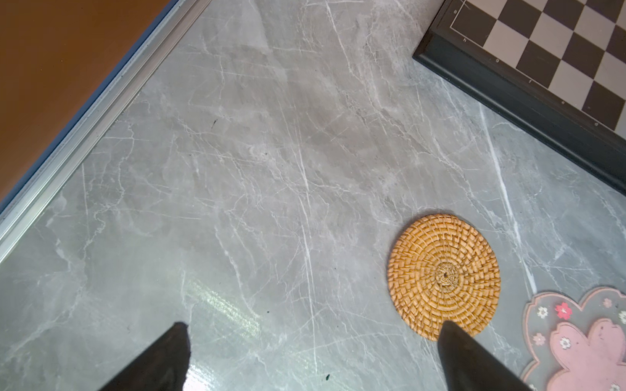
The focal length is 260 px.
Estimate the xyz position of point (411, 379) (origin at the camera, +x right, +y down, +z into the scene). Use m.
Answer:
(0.087, 0.152, 0.228)

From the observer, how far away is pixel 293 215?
24.3 cm

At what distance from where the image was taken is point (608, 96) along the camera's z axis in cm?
24.2

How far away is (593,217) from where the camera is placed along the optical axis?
26.3 centimetres

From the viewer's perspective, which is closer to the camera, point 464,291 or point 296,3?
point 464,291

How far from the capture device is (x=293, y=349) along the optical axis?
0.23 m

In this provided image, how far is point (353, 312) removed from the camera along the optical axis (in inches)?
9.18

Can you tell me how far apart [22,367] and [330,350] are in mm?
250

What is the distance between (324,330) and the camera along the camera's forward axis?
0.752ft

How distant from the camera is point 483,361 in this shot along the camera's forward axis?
72 mm

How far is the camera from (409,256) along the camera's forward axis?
23.9 cm

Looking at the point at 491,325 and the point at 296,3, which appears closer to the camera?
the point at 491,325

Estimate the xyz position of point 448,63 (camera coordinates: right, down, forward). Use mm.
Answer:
(141, -128, 262)

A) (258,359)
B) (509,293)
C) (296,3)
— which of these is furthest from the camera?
(296,3)

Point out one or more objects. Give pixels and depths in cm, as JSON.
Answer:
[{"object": "rattan coaster", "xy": [442, 275], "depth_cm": 23.9}]

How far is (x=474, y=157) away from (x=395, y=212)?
103mm

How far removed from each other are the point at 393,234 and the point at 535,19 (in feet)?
0.80

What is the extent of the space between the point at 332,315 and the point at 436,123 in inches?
8.19
